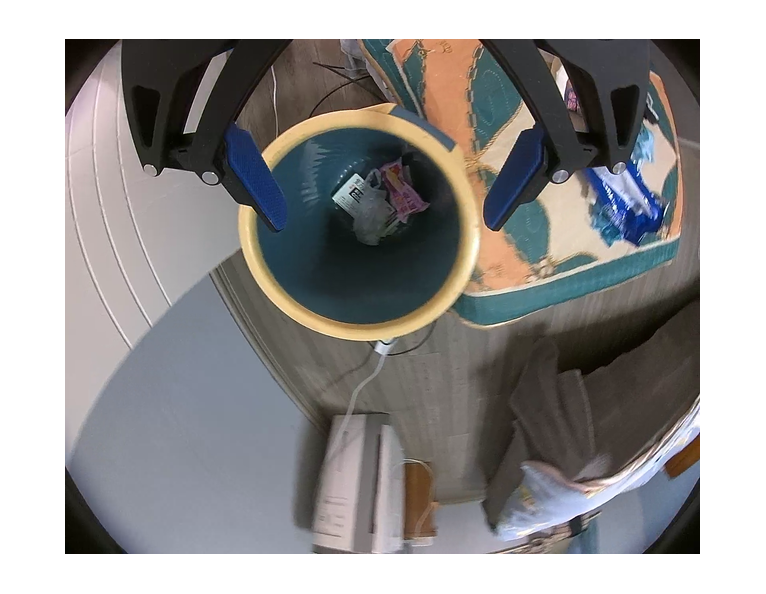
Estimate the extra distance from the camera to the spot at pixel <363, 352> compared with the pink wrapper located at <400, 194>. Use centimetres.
approximately 27.7 centimeters
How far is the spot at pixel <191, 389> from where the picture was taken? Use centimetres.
approximately 36.5 centimeters
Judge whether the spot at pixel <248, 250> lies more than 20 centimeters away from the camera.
yes
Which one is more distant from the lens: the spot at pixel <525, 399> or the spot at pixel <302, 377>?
the spot at pixel <302, 377>
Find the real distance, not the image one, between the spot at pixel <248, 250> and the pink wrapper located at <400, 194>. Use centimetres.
approximately 28.3 centimeters
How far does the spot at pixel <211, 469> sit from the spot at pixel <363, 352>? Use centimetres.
approximately 53.4 centimeters
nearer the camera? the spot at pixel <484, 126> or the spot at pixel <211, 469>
the spot at pixel <484, 126>
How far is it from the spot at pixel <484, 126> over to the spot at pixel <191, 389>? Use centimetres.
approximately 65.6 centimeters
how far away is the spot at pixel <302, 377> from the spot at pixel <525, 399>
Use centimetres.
approximately 75.7 centimeters
